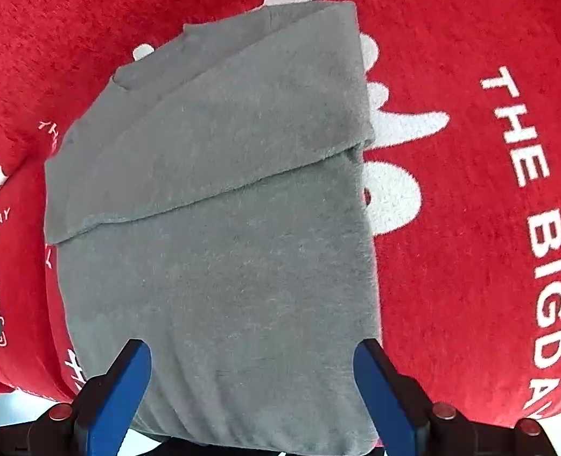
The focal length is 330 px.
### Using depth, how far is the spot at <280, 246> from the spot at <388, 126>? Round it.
~0.14 m

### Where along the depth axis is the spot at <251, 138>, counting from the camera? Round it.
Approximately 0.31 m.

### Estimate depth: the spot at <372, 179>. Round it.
Close to 0.25 m.

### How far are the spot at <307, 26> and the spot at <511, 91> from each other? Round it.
It comes to 0.20 m.

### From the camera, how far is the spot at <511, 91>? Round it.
Maybe 0.22 m.

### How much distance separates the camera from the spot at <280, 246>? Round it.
0.29 m.

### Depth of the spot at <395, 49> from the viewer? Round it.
It's 0.25 m away.

